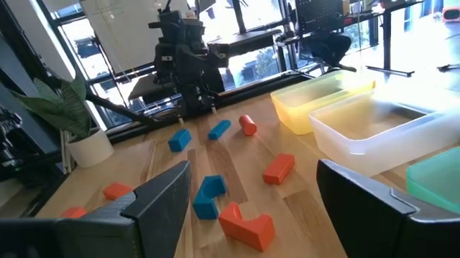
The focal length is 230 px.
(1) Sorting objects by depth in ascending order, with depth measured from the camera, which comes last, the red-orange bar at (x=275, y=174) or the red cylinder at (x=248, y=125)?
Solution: the red cylinder
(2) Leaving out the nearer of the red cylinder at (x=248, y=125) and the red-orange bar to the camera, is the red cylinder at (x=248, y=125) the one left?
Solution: yes
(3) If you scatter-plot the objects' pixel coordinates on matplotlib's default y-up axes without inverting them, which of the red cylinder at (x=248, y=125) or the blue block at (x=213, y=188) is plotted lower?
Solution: the red cylinder
